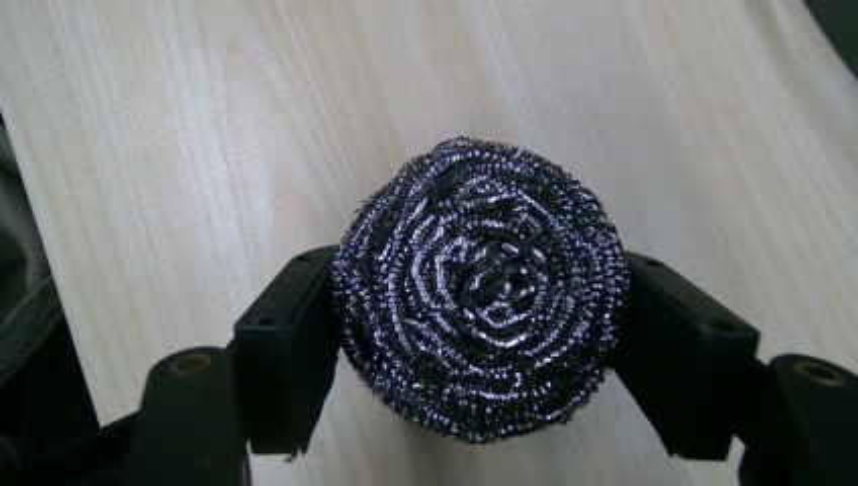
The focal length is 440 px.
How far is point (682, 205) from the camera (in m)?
0.129
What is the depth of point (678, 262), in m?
0.128
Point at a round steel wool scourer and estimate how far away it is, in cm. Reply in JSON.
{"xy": [480, 268], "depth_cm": 7.8}
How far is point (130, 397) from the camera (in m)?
0.122
